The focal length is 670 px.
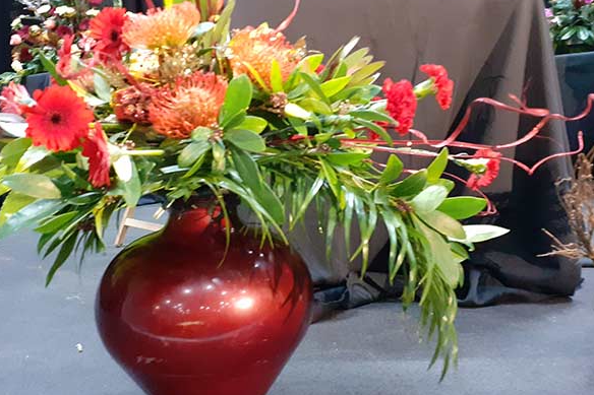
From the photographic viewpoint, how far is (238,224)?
61 cm

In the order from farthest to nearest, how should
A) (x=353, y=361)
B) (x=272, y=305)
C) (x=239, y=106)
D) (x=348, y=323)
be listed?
1. (x=348, y=323)
2. (x=353, y=361)
3. (x=272, y=305)
4. (x=239, y=106)

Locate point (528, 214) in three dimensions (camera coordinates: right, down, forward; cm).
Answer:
(40, 3, 115)

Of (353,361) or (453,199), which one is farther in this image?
(353,361)

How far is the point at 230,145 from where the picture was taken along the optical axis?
0.50 m

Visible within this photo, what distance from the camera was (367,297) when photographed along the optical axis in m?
1.15

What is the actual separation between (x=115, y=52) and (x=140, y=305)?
0.21 meters

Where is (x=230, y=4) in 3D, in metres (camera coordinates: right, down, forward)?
(-0.05, -0.15, 0.52)

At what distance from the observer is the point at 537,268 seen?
115 cm

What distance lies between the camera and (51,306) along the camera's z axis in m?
1.22

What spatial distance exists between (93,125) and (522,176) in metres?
0.85

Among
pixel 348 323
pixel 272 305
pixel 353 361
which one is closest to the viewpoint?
pixel 272 305

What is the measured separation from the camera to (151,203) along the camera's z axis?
260 centimetres

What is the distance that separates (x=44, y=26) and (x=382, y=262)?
1.80 m

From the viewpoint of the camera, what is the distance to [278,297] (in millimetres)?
588

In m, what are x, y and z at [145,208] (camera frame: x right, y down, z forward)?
(-0.56, 0.04, 2.46)

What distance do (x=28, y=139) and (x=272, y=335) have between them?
261 millimetres

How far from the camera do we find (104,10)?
1.64 feet

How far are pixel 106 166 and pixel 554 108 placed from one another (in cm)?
86

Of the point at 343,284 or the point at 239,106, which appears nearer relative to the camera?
the point at 239,106

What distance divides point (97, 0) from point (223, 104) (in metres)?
2.05

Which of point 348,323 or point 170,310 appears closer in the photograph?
point 170,310

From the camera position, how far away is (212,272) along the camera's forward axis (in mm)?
571
